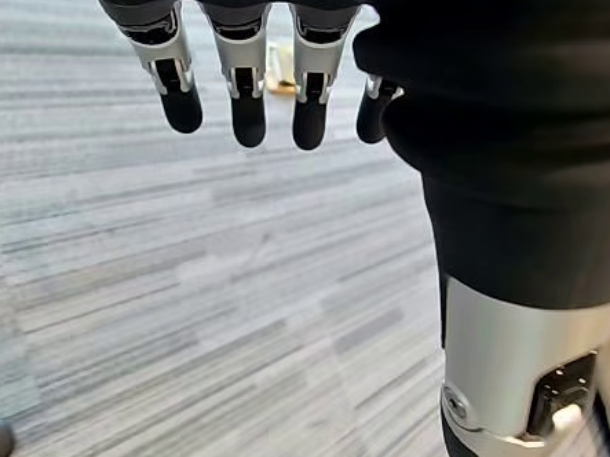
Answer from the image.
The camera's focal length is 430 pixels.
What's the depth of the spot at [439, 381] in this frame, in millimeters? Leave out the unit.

985

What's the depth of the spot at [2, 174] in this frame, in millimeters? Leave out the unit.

527

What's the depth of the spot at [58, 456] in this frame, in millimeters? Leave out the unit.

504

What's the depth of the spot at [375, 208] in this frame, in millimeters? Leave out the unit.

980

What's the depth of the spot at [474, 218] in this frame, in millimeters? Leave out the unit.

62

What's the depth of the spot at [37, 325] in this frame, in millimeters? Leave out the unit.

518

